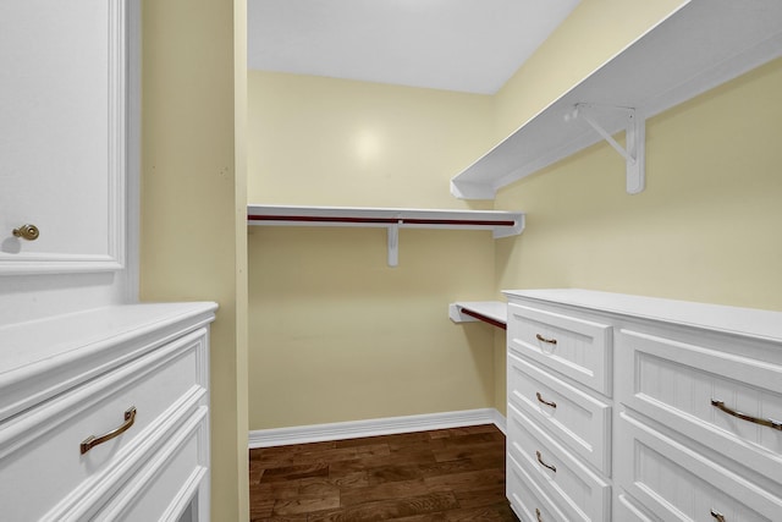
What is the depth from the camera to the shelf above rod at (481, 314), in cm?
188.2
